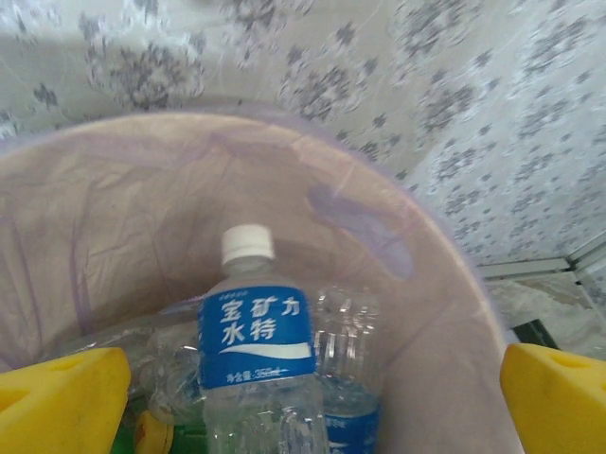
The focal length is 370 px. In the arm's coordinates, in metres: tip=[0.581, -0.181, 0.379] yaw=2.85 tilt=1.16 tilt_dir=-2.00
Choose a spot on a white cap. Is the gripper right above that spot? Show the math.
White cap: pixel (249, 240)
Going straight down, the gripper lands at: (246, 440)
Offset right in the picture: about -0.011 m
Offset up in the picture: about 0.112 m
Picture right, in the arm's axes = (cos(yaw), sin(yaw)) = (cos(2.85), sin(2.85)) = (-0.958, 0.287)
Picture up, in the arm's axes = (-sin(yaw), cos(yaw)) = (-0.287, -0.958)
Move = offset right * picture right + offset up * picture up = -0.011 * (-0.958, 0.287) + 0.112 * (-0.287, -0.958) = (-0.022, -0.110) m
Target = tip + move = (0.581, -0.181) + (-0.022, -0.110) = (0.559, -0.291) m
Distance to move = sqrt((-0.022)^2 + (-0.110)^2) = 0.112 m
Lined up (within 0.02 m)? 0.112 >= 0.02, so no
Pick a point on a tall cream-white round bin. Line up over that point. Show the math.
Tall cream-white round bin: pixel (118, 205)
Going straight down, the gripper lands at: (246, 440)
Offset right in the picture: about -0.094 m
Offset up in the picture: about 0.124 m
Picture right, in the arm's axes = (cos(yaw), sin(yaw)) = (cos(2.85), sin(2.85)) = (-0.958, 0.287)
Picture up, in the arm's axes = (-sin(yaw), cos(yaw)) = (-0.287, -0.958)
Move = offset right * picture right + offset up * picture up = -0.094 * (-0.958, 0.287) + 0.124 * (-0.287, -0.958) = (0.054, -0.146) m
Target = tip + move = (0.581, -0.181) + (0.054, -0.146) = (0.635, -0.327) m
Distance to move = sqrt(0.054^2 + (-0.146)^2) = 0.156 m
Lined up before the move (within 0.02 m)? 0.156 >= 0.02, so no
